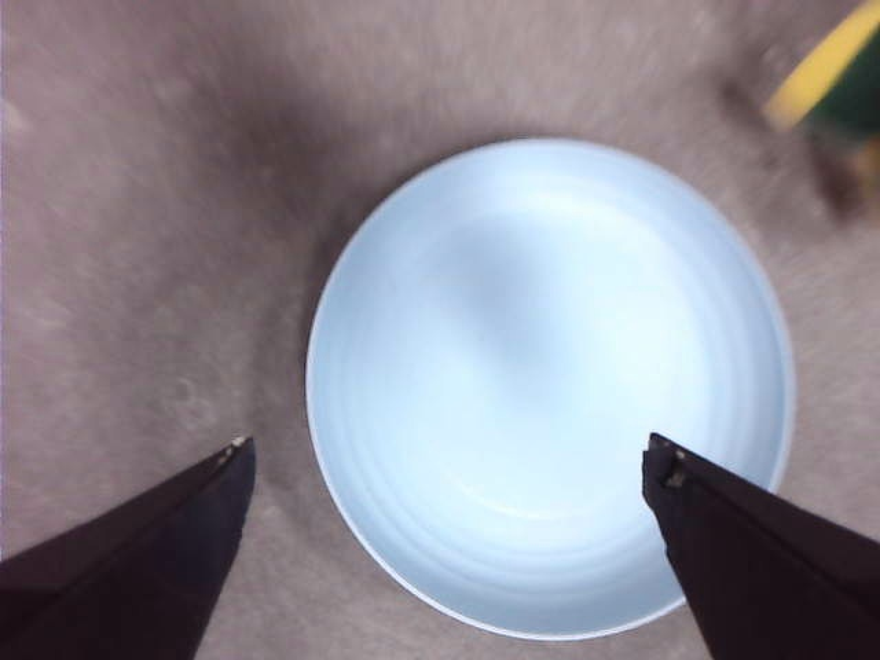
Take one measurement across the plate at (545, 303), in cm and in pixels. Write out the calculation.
Physical size ~ 21.0 cm
Edges: (391, 572), (700, 195)
Apparent size = sqrt((700 - 391)**2 + (572 - 195)**2) = 487 px
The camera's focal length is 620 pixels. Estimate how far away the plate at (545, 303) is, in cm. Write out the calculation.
Depth = focal length * physical size / apparent size = 620 * 21.0 / 487 = 26.7 cm
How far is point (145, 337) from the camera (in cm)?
27.4
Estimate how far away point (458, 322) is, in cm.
28.0
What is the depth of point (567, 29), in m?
0.308
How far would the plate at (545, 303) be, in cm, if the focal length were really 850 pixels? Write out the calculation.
Depth = focal length * physical size / apparent size = 850 * 21.0 / 487 = 36.7 cm
